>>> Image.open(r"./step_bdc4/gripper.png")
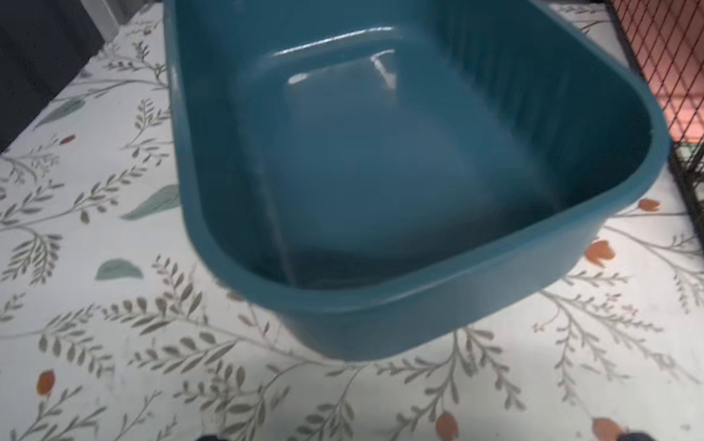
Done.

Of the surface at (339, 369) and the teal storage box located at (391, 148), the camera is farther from the teal storage box located at (391, 148).
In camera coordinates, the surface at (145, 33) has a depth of 349 millimetres.
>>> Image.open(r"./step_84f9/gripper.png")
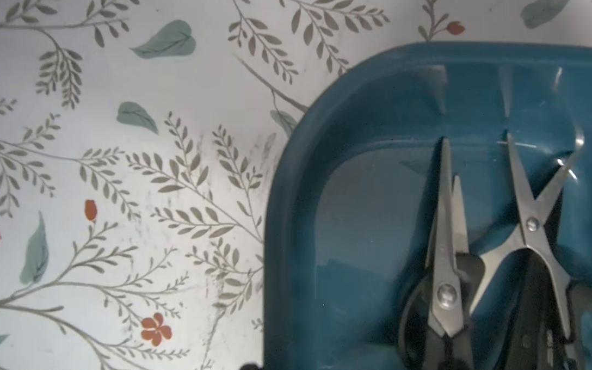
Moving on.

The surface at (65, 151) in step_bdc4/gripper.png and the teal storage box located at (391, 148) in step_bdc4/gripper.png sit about 191 millimetres from each other.
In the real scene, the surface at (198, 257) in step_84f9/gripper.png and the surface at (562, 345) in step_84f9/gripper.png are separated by 165 millimetres, point to point.
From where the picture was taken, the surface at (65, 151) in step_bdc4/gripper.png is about 266 millimetres away.
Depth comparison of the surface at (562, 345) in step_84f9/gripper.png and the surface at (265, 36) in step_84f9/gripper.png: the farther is the surface at (265, 36) in step_84f9/gripper.png.
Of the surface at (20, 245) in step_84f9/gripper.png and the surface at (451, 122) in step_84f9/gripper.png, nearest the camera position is the surface at (451, 122) in step_84f9/gripper.png.
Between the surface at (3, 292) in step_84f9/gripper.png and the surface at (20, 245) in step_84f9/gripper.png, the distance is 22 millimetres.
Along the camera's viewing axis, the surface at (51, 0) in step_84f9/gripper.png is 206 millimetres out.
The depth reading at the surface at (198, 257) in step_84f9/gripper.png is 189 millimetres.
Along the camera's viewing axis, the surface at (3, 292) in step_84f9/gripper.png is 202 millimetres out.
